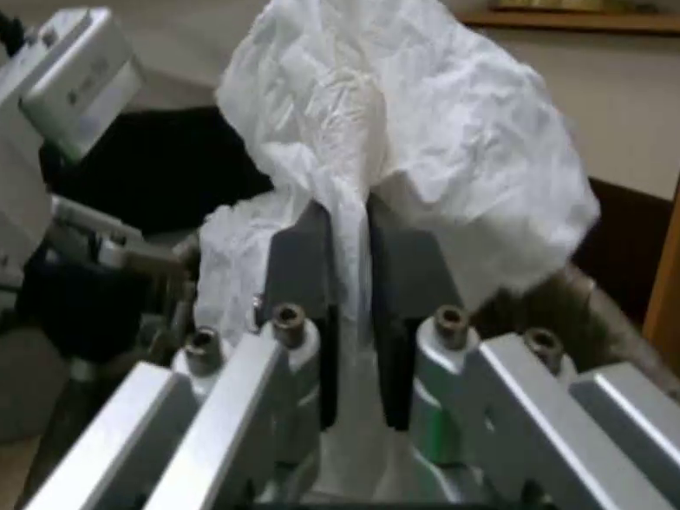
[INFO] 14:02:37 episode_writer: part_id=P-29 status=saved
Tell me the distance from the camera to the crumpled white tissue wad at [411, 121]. ~147 mm
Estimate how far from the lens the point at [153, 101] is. ~513 mm
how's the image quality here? It's fairly soft and a bit blurry, with dim indoor lighting.
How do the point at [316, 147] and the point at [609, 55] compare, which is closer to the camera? the point at [316, 147]
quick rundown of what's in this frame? A two-jaw gripper with silver links and black fingertips is in the foreground, pinching a crumpled white sheet. Behind it on the left is a white and black mechanical device, possibly part of another robot arm. There's a pale wall and some brown wood-like edges on the right.
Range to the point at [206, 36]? ~528 mm
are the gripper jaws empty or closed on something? They're closed on a piece of thin white crumpled material.
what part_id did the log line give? The part_id in the log is P-29.
